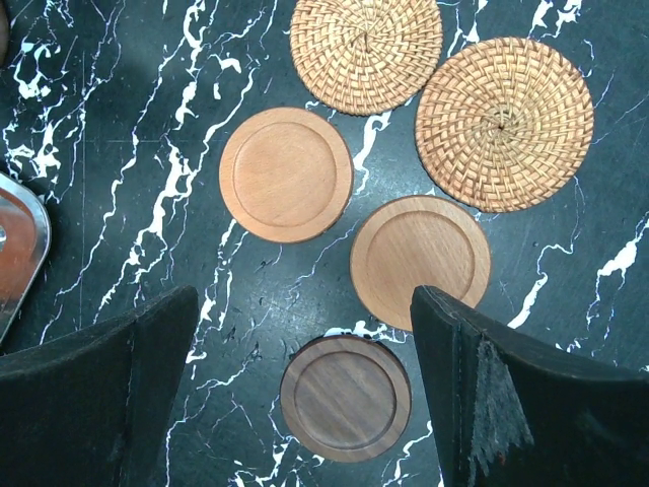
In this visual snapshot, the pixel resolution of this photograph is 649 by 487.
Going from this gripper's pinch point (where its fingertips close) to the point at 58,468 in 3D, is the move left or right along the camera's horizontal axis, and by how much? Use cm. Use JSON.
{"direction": "left", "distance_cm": 3.9}

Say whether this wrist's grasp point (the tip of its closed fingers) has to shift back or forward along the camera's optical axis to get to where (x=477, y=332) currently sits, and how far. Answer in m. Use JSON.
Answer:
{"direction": "back", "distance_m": 0.055}

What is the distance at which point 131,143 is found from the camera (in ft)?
0.923

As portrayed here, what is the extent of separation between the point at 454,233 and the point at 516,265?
1.82 inches

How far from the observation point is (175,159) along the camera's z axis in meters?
0.279

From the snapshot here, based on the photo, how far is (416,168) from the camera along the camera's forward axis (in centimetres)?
26.1

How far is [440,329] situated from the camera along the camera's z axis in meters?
0.115

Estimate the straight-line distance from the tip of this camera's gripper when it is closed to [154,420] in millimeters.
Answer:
64

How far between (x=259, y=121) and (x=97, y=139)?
122 mm

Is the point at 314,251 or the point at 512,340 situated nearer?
the point at 512,340

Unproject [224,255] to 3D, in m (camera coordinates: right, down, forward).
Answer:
(-0.071, 0.006, 0.280)

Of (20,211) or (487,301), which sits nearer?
(487,301)

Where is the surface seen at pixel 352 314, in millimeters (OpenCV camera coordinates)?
(18, 45, 273)

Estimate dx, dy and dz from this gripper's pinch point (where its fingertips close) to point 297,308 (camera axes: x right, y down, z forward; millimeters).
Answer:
(-11, 26, 127)

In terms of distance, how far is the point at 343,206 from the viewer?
0.858 feet

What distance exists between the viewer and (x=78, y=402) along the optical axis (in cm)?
7.4

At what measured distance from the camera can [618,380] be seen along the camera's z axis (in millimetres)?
48

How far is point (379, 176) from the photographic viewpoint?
264 millimetres

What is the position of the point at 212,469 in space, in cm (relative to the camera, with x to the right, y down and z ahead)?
(-8.4, 16.4, 29.3)

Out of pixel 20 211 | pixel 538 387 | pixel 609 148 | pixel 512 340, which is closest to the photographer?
pixel 538 387

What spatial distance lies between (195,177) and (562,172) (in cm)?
24.0

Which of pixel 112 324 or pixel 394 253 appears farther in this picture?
pixel 394 253

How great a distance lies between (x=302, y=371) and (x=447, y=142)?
17.9 centimetres

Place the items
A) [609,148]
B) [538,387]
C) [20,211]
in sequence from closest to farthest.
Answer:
1. [538,387]
2. [609,148]
3. [20,211]

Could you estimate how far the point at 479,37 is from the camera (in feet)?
0.822

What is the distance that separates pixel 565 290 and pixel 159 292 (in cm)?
27.7

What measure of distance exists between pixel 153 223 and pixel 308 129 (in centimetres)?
12.9
